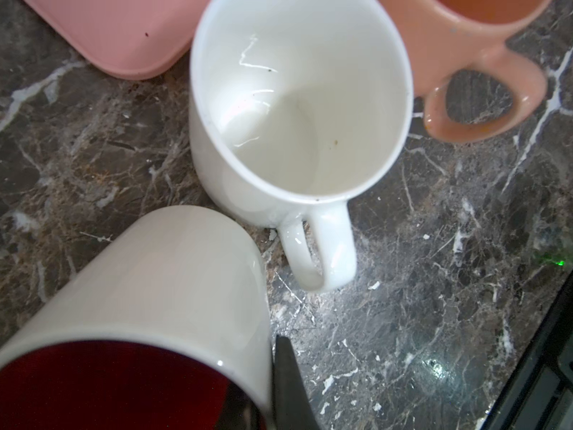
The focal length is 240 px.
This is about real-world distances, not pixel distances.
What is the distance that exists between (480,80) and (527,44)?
6.5cm

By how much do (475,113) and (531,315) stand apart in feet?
0.559

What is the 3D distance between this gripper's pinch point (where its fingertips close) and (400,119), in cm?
9.9

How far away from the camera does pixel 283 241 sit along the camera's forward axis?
6.30 inches

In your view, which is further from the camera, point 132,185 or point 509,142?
point 509,142

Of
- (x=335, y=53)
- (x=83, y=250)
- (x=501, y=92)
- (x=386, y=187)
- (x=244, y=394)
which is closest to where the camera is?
(x=244, y=394)

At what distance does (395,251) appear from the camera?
0.195 metres

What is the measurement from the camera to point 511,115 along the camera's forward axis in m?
0.119

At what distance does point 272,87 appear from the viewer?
0.152 metres

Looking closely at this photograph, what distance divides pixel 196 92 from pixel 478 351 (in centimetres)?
27.0

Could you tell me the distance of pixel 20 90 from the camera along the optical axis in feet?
0.423

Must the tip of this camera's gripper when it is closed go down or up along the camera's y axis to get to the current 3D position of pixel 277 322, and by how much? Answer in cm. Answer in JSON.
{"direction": "down", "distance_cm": 1.9}

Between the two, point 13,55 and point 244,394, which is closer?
point 244,394

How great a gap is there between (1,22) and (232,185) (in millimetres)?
182

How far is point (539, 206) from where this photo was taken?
23.6 centimetres

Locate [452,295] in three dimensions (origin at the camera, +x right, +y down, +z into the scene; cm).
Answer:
(13.2, 6.0, 20.7)

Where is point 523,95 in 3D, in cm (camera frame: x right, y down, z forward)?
(10.2, -4.8, 11.4)

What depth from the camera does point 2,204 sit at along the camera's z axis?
4.91 inches

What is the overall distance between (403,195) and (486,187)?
3.21 inches

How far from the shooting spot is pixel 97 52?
0.137m

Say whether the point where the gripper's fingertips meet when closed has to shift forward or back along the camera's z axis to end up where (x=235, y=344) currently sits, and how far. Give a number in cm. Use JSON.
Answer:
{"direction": "back", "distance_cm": 2.9}

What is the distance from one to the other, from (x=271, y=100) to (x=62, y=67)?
0.428ft

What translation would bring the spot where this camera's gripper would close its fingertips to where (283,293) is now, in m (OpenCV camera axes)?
(0.007, 0.000, 0.075)

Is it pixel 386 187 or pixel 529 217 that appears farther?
pixel 529 217

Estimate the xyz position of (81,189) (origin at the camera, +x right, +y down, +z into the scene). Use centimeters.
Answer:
(-12.6, -1.5, 13.6)

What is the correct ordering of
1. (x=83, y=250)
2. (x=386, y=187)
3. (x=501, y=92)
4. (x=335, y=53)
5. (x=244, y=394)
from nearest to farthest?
(x=244, y=394) → (x=335, y=53) → (x=83, y=250) → (x=386, y=187) → (x=501, y=92)

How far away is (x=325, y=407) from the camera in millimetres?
174
